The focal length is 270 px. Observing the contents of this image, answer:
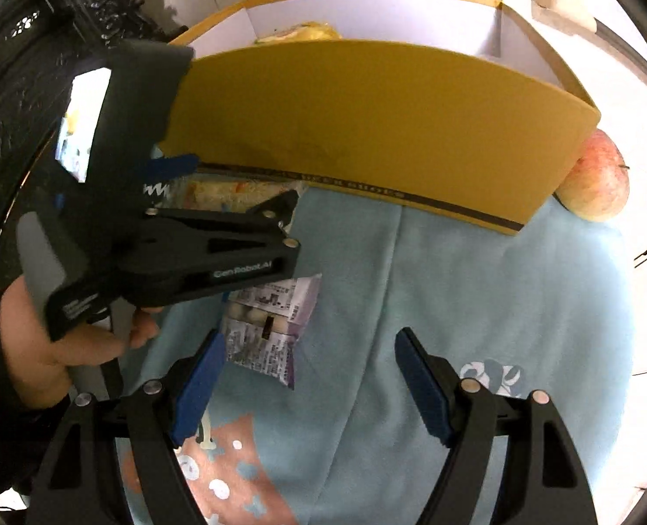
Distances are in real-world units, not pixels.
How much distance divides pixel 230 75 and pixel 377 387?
19.4 centimetres

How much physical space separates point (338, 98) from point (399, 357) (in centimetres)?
12.4

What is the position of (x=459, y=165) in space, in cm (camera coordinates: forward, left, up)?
(12.5, -7.4, 5.2)

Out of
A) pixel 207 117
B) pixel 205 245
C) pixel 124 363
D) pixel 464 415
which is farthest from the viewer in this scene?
pixel 124 363

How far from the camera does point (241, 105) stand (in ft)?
0.431

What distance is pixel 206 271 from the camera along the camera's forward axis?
0.104 metres

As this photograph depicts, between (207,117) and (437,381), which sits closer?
(437,381)

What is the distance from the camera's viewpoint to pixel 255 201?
18.4cm

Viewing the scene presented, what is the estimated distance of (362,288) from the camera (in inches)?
6.69

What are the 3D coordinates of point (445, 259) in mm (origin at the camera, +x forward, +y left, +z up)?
(166, -81, 2)

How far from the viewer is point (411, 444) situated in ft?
0.418

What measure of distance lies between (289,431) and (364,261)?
121 millimetres

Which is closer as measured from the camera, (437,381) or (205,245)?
(437,381)

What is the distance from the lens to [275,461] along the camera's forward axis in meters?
0.136

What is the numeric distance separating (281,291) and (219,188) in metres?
0.100

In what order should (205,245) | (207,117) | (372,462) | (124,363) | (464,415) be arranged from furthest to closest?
1. (124,363)
2. (207,117)
3. (372,462)
4. (205,245)
5. (464,415)

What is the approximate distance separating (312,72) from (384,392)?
0.572 feet

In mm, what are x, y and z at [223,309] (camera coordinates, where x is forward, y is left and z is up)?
(180, 71, -34)

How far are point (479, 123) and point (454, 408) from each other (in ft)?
0.378

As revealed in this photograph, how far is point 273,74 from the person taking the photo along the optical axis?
0.105 m

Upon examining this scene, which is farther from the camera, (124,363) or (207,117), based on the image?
(124,363)

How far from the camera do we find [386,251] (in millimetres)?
176

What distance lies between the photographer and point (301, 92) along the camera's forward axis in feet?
0.374
